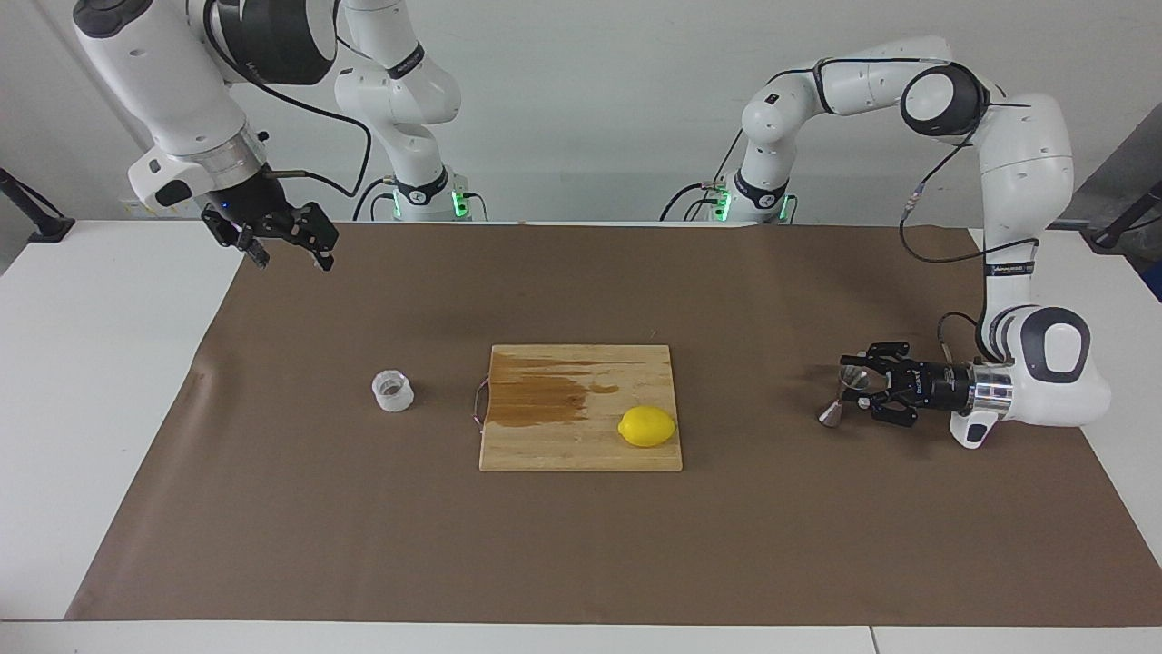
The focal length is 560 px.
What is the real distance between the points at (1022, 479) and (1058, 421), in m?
0.162
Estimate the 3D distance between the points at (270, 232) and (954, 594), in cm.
105.5
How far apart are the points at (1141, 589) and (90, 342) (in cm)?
179.9
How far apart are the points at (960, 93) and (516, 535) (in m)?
0.936
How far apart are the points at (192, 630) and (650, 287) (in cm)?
92.5
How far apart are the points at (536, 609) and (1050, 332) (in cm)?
82.9
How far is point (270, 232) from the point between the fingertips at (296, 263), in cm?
8.4
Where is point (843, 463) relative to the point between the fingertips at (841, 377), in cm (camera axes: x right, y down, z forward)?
1.2, 14.4, 1.5
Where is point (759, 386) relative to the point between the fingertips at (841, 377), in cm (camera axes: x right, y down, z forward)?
-9.9, 2.6, 10.6
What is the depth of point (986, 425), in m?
0.834
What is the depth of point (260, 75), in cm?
56.8
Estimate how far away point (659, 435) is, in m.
0.884
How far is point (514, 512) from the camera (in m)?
0.870
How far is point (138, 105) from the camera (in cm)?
50.3
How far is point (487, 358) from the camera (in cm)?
103.4
